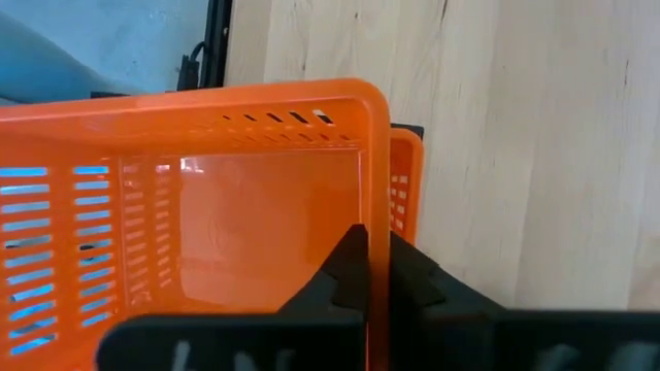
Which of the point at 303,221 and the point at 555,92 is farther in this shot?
the point at 555,92

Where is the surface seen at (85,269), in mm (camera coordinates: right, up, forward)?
(-133, -46, 182)

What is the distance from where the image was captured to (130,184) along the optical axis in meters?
0.20

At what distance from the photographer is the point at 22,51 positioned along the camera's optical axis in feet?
1.72

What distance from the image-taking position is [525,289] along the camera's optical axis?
0.32 m

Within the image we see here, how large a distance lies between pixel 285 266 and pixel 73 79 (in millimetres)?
654

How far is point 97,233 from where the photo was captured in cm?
18.9

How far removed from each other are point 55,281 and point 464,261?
1.031 feet

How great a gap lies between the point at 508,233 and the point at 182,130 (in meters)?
0.30

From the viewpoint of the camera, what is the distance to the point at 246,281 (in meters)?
0.21

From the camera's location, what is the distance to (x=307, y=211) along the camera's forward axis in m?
0.19

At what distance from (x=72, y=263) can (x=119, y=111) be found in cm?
12.2

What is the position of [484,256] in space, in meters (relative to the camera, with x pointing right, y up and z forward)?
(0.149, -0.068, 0.323)

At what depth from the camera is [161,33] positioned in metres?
1.22

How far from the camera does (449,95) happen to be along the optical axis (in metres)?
0.33

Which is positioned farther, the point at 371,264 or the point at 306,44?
the point at 306,44

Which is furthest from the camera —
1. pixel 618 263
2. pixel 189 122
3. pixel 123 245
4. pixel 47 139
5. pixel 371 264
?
pixel 618 263

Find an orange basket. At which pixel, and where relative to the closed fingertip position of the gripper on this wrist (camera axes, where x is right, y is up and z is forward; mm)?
(196,215), offset (-95, -1, 105)
